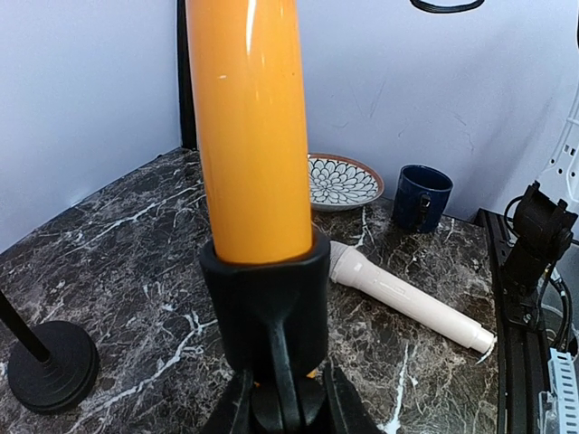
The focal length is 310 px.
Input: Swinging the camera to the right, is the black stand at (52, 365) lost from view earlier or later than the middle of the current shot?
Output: earlier
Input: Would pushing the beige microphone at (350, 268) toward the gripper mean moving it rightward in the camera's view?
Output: no
